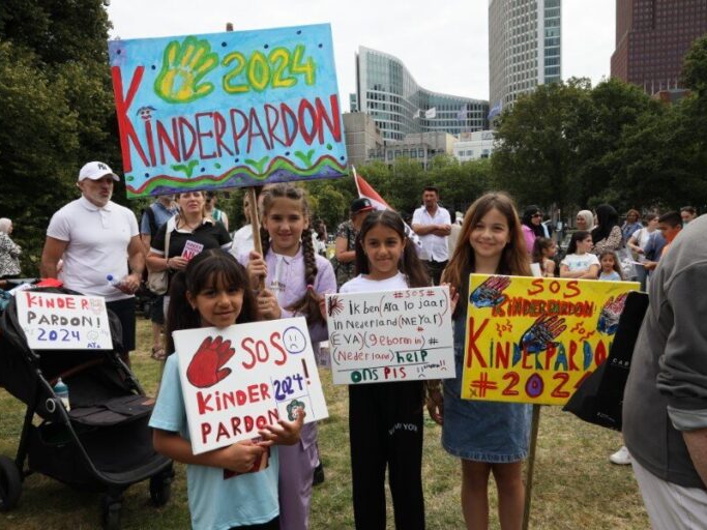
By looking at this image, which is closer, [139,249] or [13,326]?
[13,326]

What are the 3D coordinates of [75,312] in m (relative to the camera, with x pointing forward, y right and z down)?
(3.42, -1.72, 0.29)

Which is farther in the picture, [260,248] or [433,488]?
[433,488]

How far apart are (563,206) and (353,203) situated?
44.2 metres

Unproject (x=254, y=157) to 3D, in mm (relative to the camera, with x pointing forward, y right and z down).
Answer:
(2802, -504, -544)

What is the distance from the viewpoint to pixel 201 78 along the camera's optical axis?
8.96 feet

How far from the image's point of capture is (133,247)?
14.8 ft

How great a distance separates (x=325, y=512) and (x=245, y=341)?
5.81ft

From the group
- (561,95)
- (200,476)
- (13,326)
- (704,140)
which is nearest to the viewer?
(200,476)

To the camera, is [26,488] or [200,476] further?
[26,488]

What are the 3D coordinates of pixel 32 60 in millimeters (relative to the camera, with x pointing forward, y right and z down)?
(17489, -10110, -6444)

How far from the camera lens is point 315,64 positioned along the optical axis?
9.09 ft

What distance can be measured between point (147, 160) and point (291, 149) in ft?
2.31

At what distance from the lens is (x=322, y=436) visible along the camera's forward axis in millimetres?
4496

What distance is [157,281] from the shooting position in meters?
5.03

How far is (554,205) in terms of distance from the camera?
46045 mm

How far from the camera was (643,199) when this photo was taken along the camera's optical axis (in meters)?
33.8

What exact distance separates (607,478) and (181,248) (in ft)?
12.4

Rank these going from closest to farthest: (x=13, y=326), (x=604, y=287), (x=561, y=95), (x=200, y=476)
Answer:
(x=200, y=476)
(x=604, y=287)
(x=13, y=326)
(x=561, y=95)

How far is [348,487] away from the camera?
12.0 feet

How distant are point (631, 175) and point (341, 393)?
32797 millimetres

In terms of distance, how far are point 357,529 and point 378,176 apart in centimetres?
7255

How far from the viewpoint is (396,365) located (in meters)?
2.58
